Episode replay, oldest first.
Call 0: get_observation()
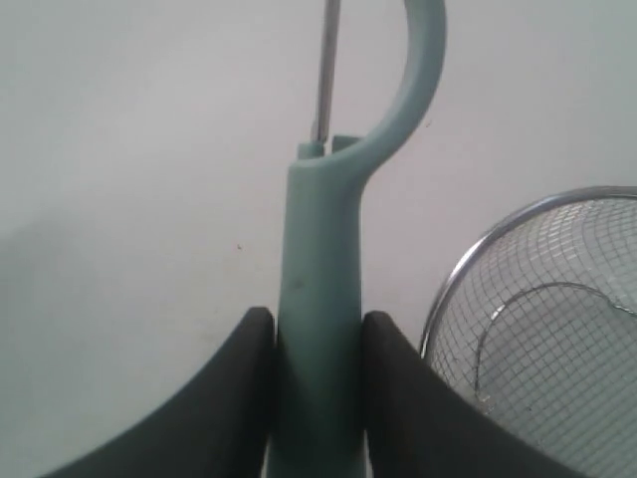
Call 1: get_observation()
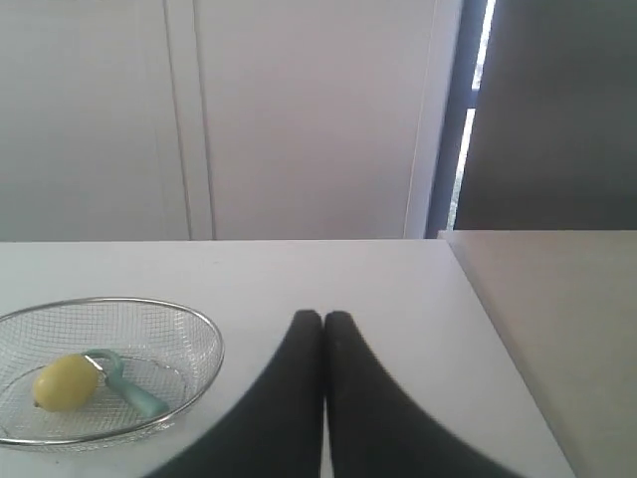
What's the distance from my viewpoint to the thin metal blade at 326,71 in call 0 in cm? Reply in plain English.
Maybe 29.1 cm.
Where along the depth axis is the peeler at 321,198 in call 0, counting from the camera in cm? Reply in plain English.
Maybe 11.1 cm.
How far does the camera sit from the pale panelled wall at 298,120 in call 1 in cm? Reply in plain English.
The depth is 125.4 cm.
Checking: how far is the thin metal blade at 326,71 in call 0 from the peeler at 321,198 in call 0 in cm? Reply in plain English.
Roughly 19.9 cm.
